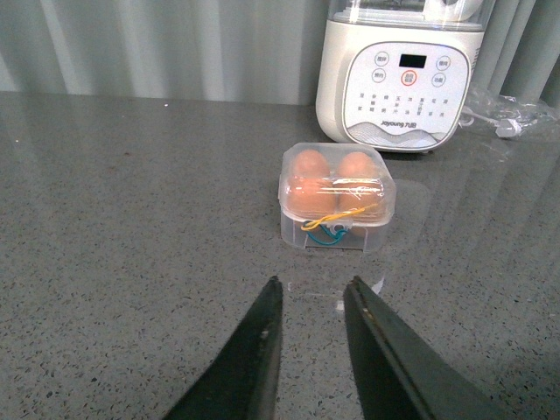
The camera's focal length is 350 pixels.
the smooth orange-brown egg located at 310,164 sideways distance from gripper	right: 0.020 meters
fingers to the smooth orange-brown egg located at 310,164 forward along the tool axis	0.232 meters
